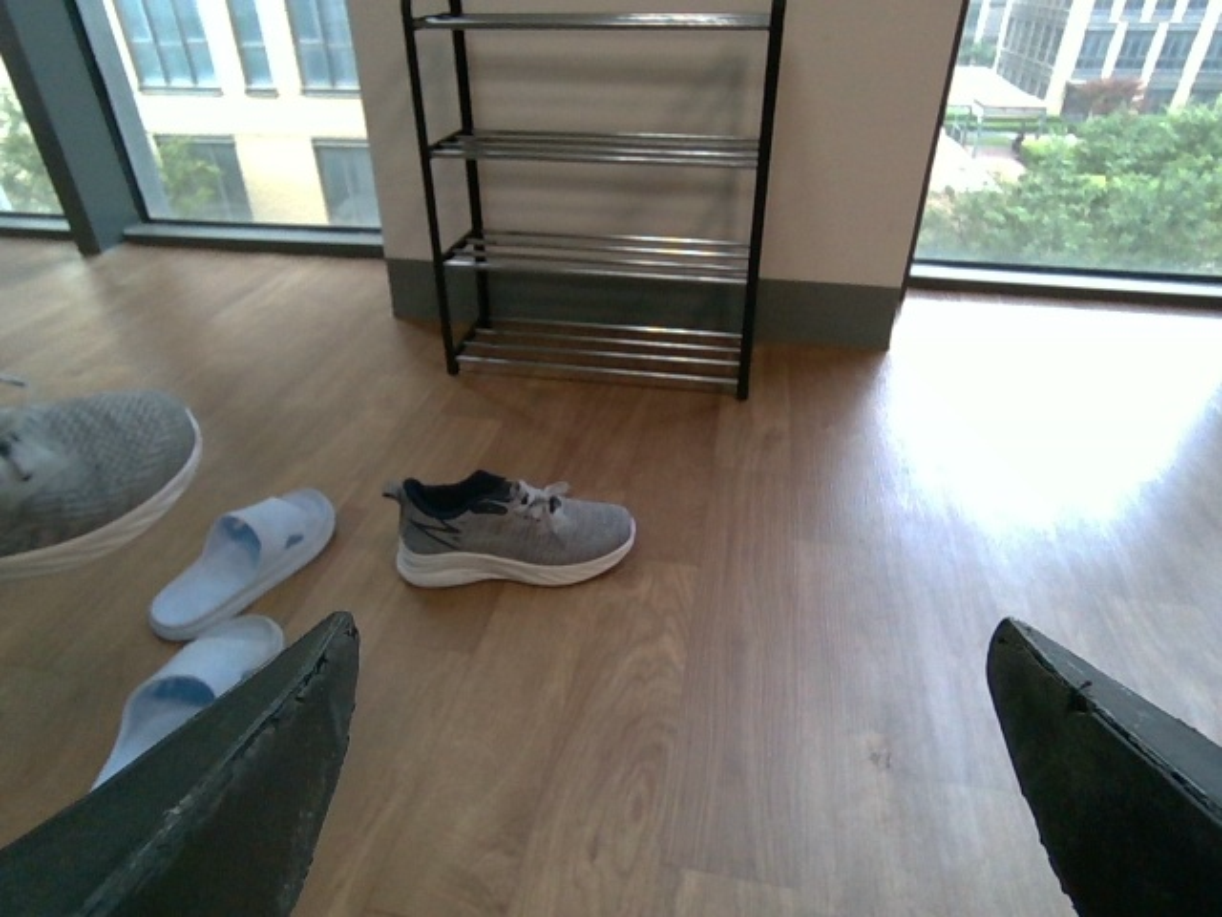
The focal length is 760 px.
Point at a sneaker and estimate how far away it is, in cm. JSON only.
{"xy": [485, 526], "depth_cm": 82.9}
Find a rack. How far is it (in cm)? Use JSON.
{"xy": [697, 358], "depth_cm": 134.7}
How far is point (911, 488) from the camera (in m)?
1.00
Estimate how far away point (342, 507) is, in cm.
95.8
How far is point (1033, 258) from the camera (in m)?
1.67
